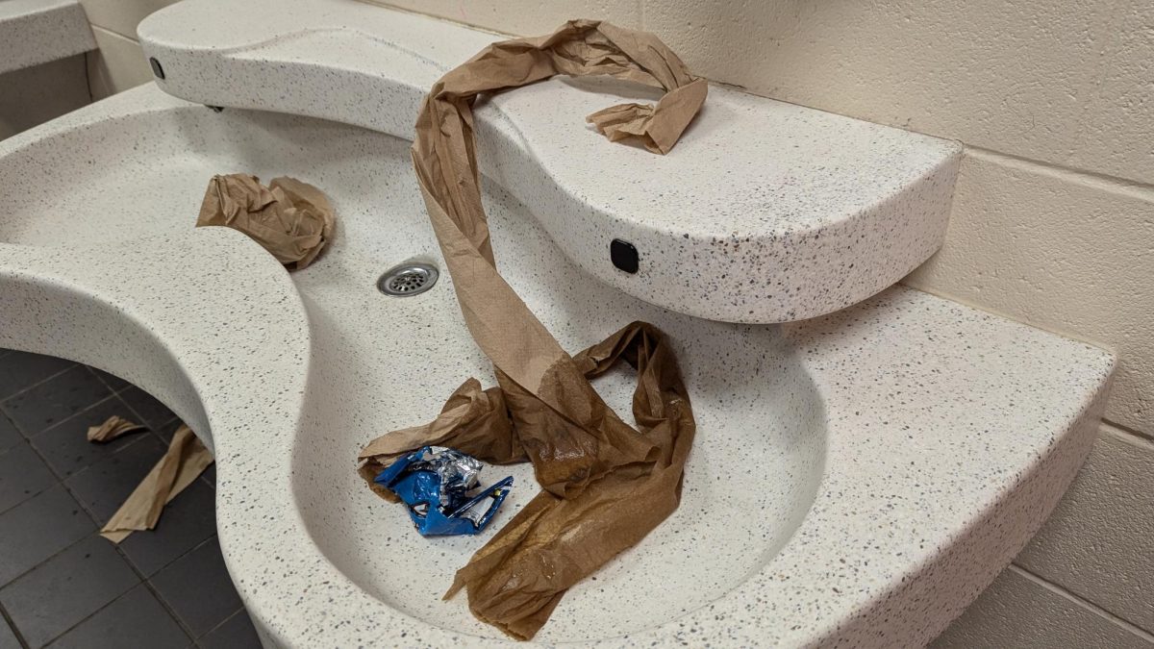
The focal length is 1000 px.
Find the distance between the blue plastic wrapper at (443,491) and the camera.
96.1cm
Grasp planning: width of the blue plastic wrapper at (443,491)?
11.8cm
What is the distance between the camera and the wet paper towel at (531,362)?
96.7cm
